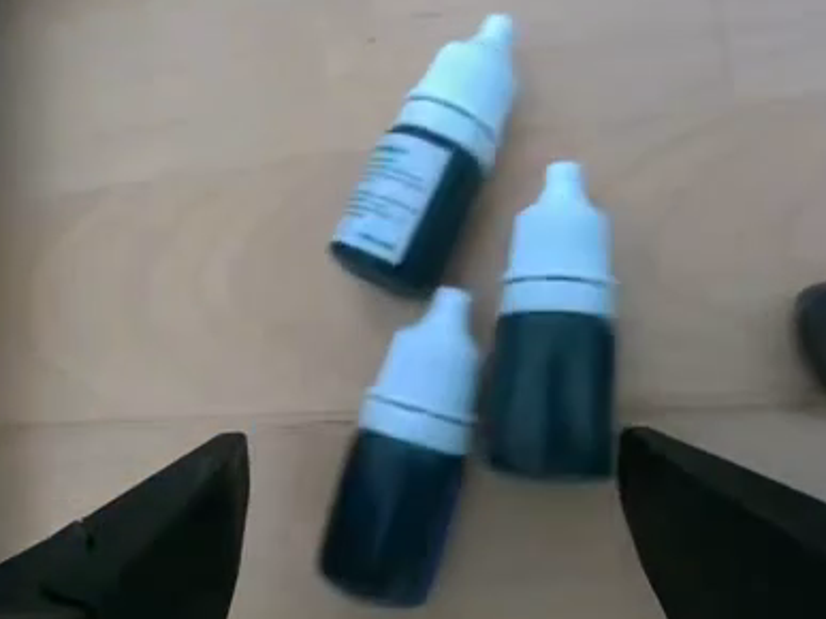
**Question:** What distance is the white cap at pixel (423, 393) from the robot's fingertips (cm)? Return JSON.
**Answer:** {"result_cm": 1.1}

